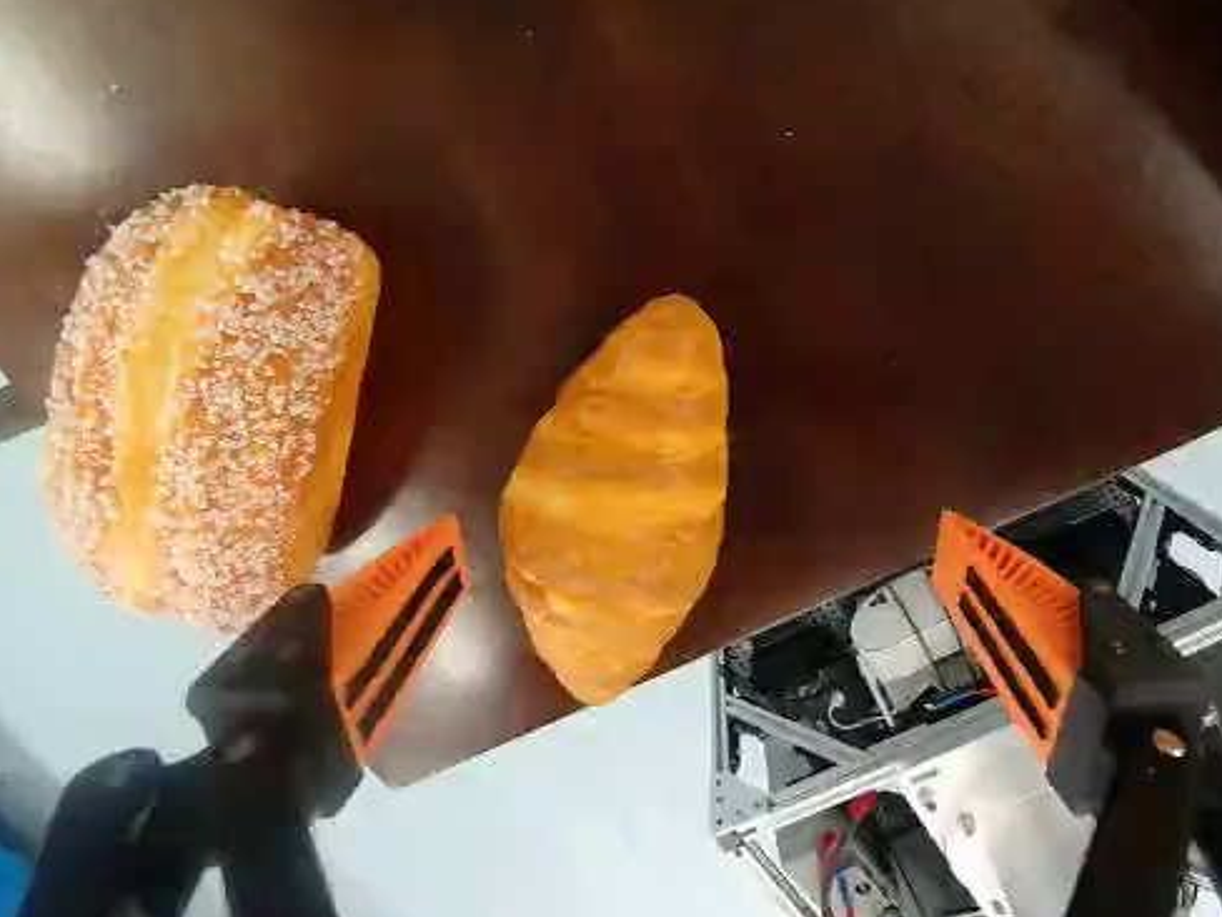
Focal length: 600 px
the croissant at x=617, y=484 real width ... 6.4 cm
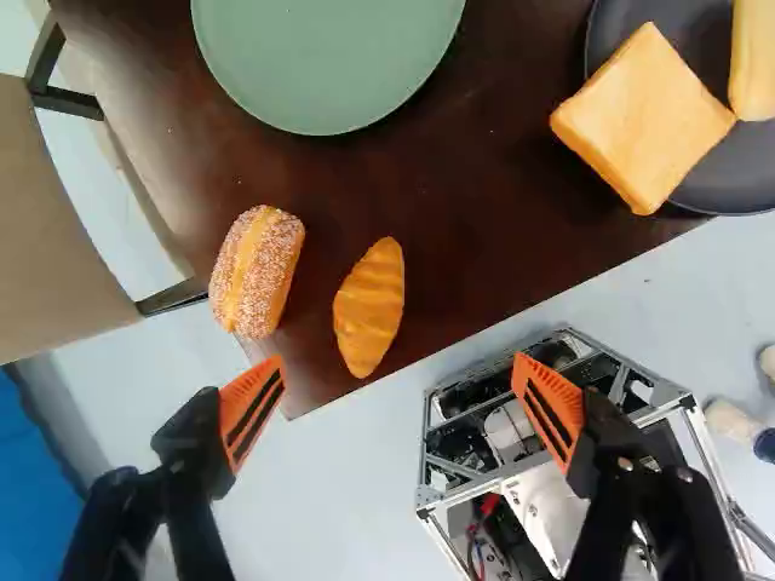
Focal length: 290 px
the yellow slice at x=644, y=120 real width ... 10.5 cm
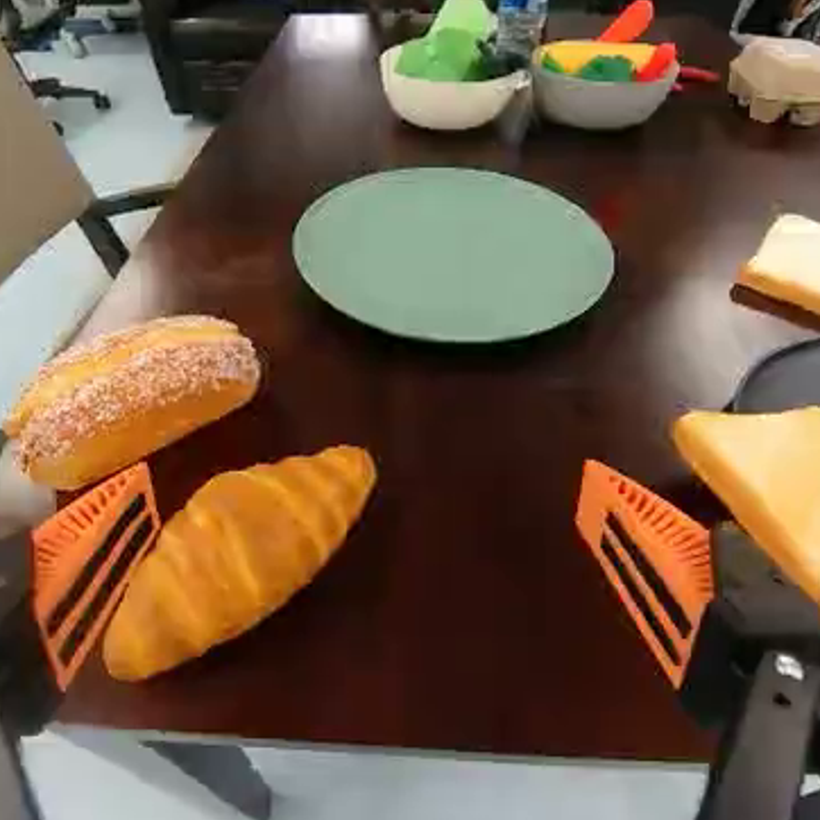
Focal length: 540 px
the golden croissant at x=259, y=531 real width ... 5.8 cm
